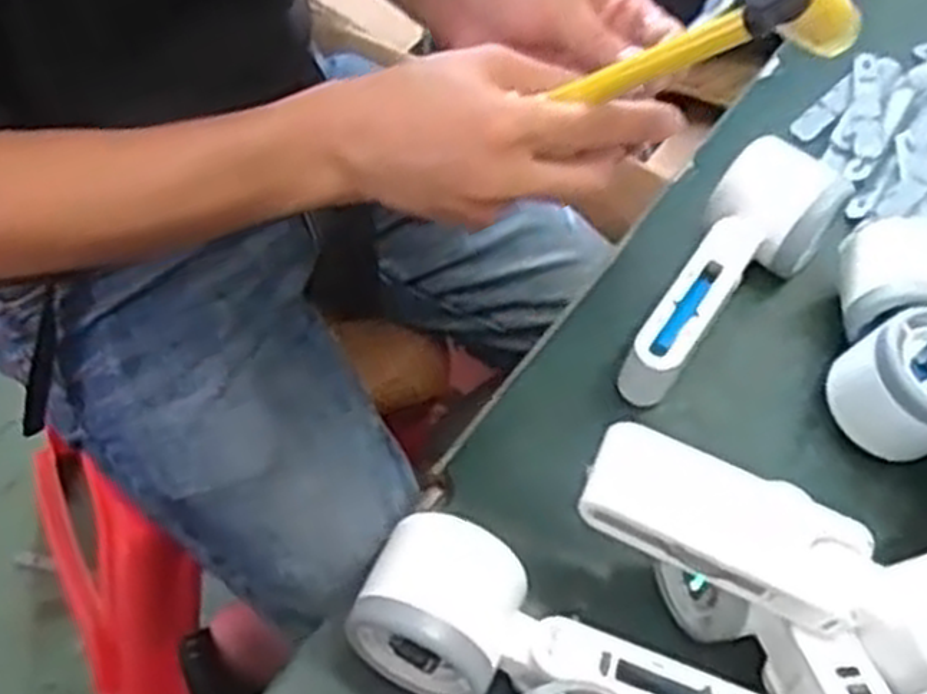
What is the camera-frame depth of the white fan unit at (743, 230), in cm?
54.0
